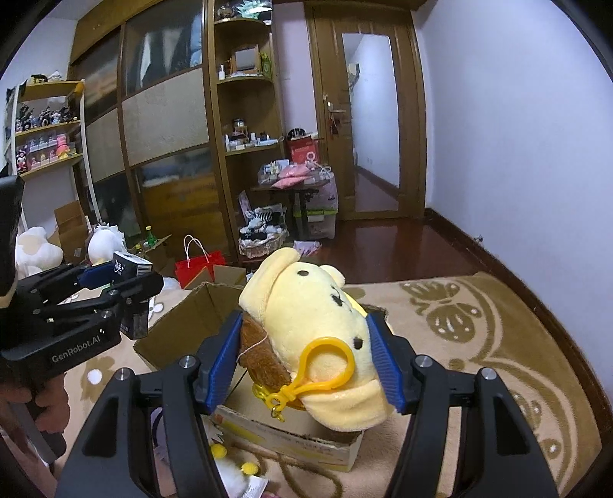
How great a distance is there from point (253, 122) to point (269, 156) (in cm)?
25.4

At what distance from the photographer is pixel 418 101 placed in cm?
148.0

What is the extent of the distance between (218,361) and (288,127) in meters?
1.847

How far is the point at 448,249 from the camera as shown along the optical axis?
146.6cm

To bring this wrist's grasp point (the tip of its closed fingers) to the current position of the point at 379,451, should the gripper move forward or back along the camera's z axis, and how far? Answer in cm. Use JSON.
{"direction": "forward", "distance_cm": 4.2}

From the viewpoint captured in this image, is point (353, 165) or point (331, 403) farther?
point (353, 165)

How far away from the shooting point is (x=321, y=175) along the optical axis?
127.4 cm

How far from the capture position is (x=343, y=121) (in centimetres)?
161.0

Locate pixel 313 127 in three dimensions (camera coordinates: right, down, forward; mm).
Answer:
(57, -970, 1630)

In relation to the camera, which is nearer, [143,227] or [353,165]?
[143,227]

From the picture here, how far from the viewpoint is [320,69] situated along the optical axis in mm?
1408

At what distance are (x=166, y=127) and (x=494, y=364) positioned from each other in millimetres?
1652

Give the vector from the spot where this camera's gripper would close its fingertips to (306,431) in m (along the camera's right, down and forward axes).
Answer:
(0.000, 0.155, 0.075)

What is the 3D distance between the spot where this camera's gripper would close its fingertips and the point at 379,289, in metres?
0.320

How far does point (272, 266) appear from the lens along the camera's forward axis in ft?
0.405

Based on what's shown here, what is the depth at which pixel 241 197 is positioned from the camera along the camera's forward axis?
4.671 feet

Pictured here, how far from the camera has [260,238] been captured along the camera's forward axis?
129.5 centimetres

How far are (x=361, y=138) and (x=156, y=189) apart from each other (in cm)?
160.5

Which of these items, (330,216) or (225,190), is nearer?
(225,190)

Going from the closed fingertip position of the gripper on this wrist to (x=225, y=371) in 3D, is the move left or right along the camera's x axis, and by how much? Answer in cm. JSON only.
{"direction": "left", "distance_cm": 3.1}

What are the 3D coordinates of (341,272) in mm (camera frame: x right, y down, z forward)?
(207, 102, 1342)

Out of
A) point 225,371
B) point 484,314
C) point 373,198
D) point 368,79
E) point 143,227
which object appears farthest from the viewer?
point 373,198

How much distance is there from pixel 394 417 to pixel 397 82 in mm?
2087

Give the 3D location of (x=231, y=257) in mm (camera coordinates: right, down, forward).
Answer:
(-463, 20, 1431)

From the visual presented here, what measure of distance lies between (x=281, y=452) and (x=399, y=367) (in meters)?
0.200

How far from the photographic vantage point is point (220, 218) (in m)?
1.402

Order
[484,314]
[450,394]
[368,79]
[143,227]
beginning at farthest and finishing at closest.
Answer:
1. [368,79]
2. [143,227]
3. [484,314]
4. [450,394]
